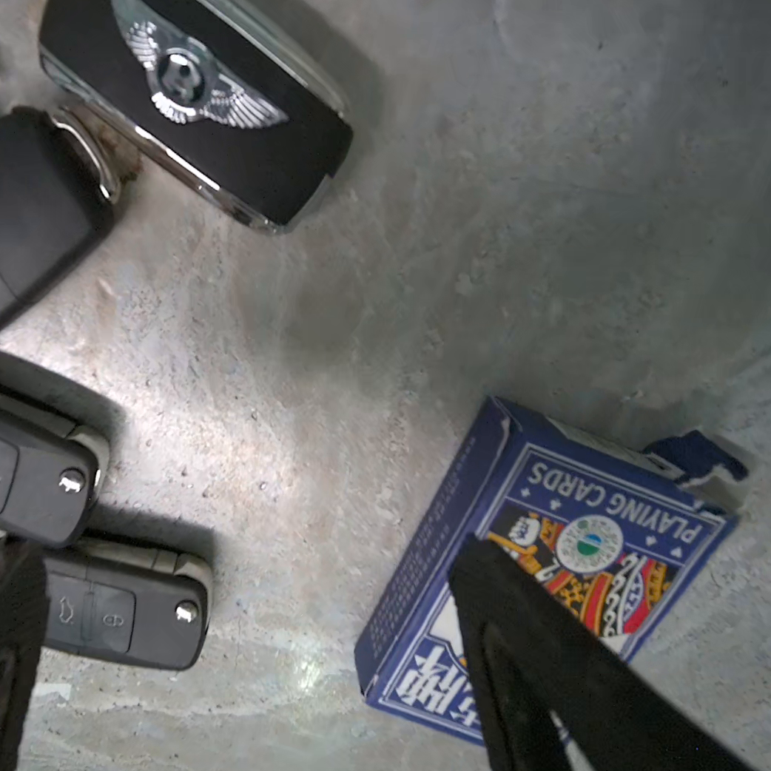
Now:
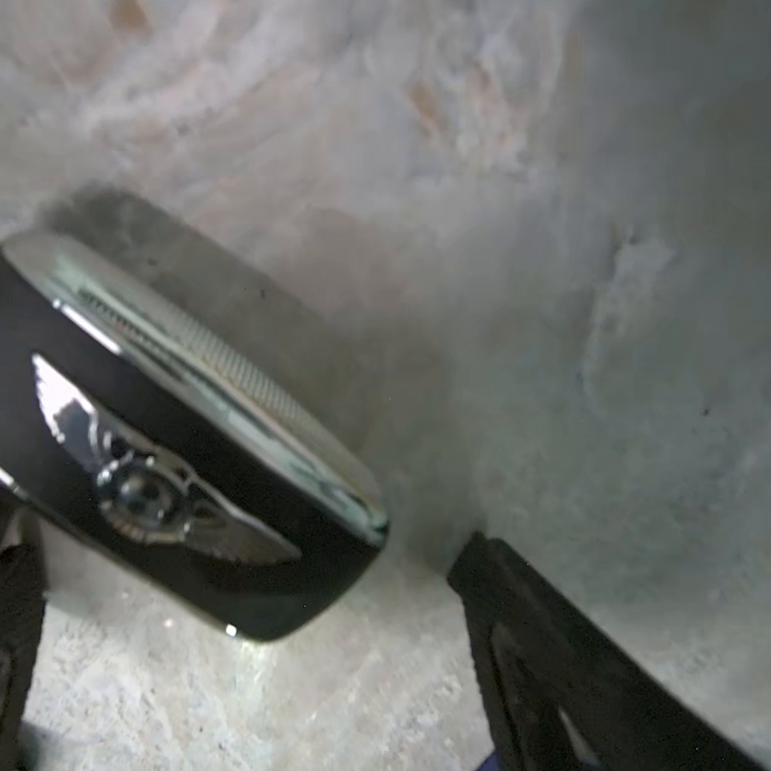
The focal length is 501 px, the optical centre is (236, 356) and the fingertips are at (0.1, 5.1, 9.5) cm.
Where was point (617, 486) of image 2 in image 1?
[541, 124]
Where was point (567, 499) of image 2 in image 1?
[503, 139]
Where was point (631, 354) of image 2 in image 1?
out of view
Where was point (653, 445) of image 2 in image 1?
[564, 82]
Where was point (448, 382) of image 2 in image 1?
[396, 39]
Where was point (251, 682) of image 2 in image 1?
[273, 345]
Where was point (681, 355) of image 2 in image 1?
[569, 2]
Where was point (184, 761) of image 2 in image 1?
[225, 437]
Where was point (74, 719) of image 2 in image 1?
[138, 390]
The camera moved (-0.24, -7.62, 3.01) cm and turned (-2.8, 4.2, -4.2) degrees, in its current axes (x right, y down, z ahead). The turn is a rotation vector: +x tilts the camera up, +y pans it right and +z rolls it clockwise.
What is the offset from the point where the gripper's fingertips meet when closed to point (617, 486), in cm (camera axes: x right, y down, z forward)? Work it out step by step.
Match in image 1: (541, 124)
Lens distortion: small
With the camera's turn undone = (541, 124) rotated by (2.8, -4.2, 4.2) degrees = (515, 126)
Shift in y = 126 - 486 = -360 px
Pixels from centre = 126 - 356 = -230 px
Depth = (focal length × move down - pixels from centre × move ahead) / shift = (501 × (-7.62) - (-230) × 3.01) / (-360) = (-3817.62 - (-692.3)) / (-360) = -3125.32 / (-360) = 8.7 cm
Right of the camera ≈ 6.6 cm
Down from the camera ≈ 2.1 cm
From the fingertips = (right, down, depth) - fingertips = (6.6, 2.1, 8.7) - (0.1, 5.1, 9.5) = (6.5, -3.0, -0.8) cm
Is that point where the fingertips would close? no
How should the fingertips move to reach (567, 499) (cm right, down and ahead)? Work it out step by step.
Match in image 1: (503, 139)
Lens distortion: small
With the camera's turn undone = (503, 139) rotated by (2.8, -4.2, 4.2) degrees = (478, 137)
Shift in y = 137 - 499 = -362 px
Pixels from centre = 137 - 356 = -219 px
Depth = (focal length × move down - pixels from centre × move ahead) / shift = (501 × (-7.62) - (-219) × 3.01) / (-362) = (-3817.62 - (-659.19)) / (-362) = -3158.43 / (-362) = 8.7 cm
Right of the camera ≈ 5.8 cm
Down from the camera ≈ 2.3 cm
From the fingertips = (right, down, depth) - fingertips = (5.8, 2.3, 8.7) - (0.1, 5.1, 9.5) = (5.7, -2.8, -0.8) cm
Is that point where the fingertips would close? no
